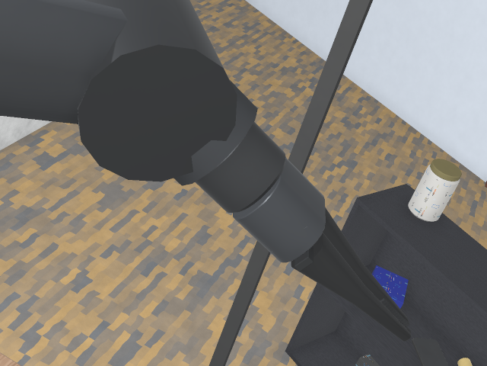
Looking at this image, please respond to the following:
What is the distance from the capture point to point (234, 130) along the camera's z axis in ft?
1.510

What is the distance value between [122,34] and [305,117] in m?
1.013

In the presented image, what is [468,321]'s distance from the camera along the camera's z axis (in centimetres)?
184.0

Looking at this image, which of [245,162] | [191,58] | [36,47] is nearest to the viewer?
[36,47]

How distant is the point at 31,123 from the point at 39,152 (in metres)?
0.125

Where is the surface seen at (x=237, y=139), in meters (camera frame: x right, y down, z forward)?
(-0.004, -0.029, 0.461)

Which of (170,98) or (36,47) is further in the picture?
(170,98)

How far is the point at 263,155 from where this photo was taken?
1.573ft

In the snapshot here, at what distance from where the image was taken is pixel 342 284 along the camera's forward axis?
51.3 cm

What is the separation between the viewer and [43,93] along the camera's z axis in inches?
15.63

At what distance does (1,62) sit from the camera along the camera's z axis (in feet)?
1.224

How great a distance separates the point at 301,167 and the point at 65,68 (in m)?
1.092

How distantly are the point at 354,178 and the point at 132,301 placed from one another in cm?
130.4

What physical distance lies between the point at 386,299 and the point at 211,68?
0.251 m

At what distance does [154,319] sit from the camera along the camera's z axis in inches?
81.55

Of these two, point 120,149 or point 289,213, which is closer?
point 120,149

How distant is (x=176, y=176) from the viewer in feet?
1.527

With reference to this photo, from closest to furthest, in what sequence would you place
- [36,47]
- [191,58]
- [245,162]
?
1. [36,47]
2. [191,58]
3. [245,162]

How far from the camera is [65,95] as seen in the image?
1.330 ft

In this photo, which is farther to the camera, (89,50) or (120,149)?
(120,149)

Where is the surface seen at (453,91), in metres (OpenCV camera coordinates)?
(1.027, -0.447, 3.423)

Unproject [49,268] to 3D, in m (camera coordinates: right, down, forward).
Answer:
(-0.584, 0.258, 2.115)

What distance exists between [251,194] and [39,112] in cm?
15.1
